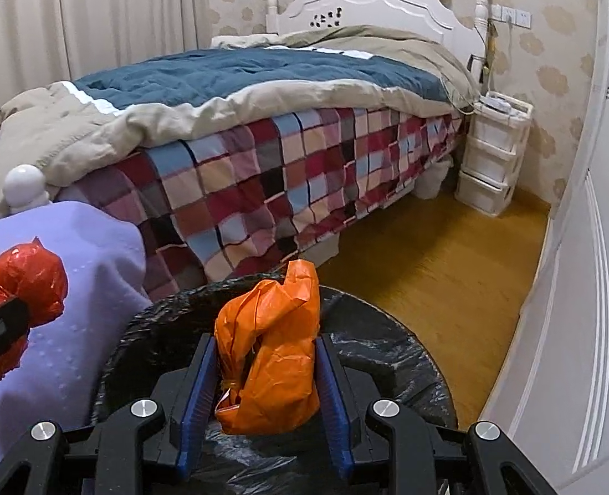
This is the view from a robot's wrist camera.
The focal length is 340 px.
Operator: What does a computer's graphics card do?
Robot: It processes images and video so they can be shown on a screen.
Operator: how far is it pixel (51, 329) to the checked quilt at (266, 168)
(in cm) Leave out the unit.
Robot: 53.9
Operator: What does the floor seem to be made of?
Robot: The floor seems to be made of wood or a wood-look material.
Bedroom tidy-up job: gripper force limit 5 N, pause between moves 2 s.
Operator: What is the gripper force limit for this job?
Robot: 5 N
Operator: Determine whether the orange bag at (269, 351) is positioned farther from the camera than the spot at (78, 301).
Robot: No
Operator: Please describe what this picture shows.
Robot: A gripper holds a crumpled orange bag over a bin lined with black plastic, with a bed and a set of white drawers in the room behind.
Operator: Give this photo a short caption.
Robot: Orange bag held over a lined bin
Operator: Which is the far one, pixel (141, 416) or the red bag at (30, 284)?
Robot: red bag at (30, 284)
